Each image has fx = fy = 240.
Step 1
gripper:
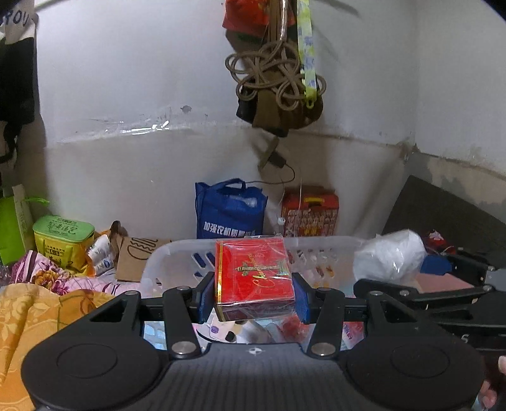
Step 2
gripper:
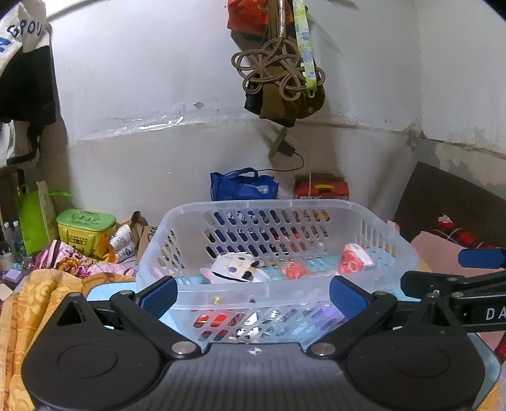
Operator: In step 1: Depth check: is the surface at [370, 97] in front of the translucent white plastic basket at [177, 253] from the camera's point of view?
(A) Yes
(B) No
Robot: B
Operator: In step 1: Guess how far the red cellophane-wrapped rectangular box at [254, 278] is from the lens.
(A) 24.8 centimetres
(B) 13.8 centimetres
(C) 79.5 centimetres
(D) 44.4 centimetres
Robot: B
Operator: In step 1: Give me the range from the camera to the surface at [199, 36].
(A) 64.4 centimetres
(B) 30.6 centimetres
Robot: A
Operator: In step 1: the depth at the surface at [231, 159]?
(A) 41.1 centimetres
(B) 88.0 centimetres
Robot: B
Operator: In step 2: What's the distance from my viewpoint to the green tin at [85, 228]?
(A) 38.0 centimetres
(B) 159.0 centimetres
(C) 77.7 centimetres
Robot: C
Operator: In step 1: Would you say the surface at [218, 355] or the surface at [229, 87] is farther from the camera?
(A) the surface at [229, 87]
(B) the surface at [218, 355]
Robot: A
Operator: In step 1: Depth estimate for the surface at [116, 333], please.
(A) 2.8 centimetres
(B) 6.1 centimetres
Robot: B
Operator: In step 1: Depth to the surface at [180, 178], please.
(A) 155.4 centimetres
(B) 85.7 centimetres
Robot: B
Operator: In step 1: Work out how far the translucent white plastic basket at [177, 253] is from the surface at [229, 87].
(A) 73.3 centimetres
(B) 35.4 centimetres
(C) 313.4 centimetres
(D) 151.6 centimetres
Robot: A
